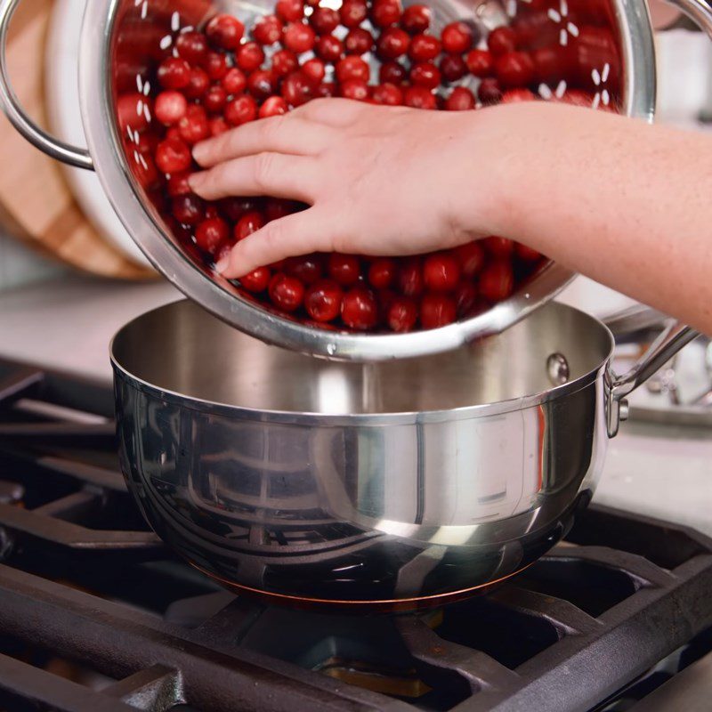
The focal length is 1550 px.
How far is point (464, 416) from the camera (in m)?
0.609
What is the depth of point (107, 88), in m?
0.674
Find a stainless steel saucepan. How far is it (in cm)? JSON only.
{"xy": [366, 453], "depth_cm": 60.8}
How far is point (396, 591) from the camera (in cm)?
64.1
